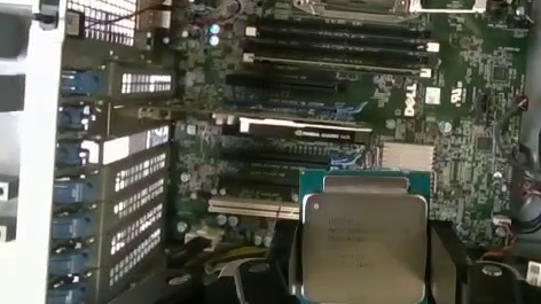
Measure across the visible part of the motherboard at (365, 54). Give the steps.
True span: about 29.0 cm
Endpoints: (169, 44), (523, 63)
Span in pixels = sqrt((523 - 169)^2 + (63 - 44)^2) = 355 px
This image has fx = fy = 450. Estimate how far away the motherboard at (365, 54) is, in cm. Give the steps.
Depth = focal length * true span / span in pixels = 450 * 29.0 / 355 = 36.8 cm
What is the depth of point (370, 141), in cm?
37.2
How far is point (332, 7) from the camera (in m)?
0.37
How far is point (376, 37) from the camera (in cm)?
36.7
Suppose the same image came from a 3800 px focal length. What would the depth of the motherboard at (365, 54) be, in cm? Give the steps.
Depth = focal length * true span / span in pixels = 3800 * 29.0 / 355 = 310.4 cm
